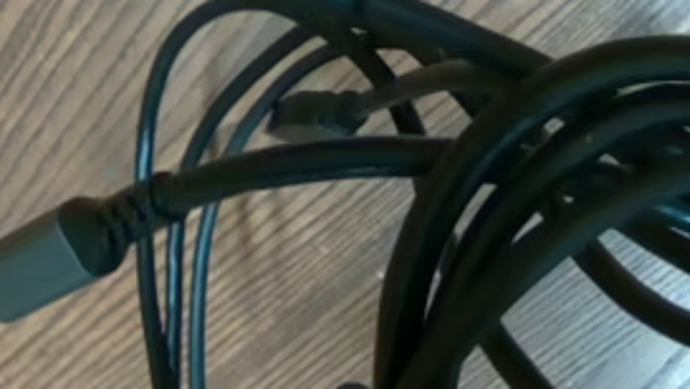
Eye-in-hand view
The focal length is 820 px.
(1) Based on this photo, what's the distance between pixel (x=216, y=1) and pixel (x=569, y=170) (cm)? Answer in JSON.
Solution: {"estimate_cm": 20.4}
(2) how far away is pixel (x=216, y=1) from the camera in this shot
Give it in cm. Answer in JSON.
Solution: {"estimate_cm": 27.8}
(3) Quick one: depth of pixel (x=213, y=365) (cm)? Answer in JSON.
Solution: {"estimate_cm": 32.4}
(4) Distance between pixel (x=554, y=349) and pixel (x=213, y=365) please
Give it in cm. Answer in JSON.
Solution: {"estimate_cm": 12.9}
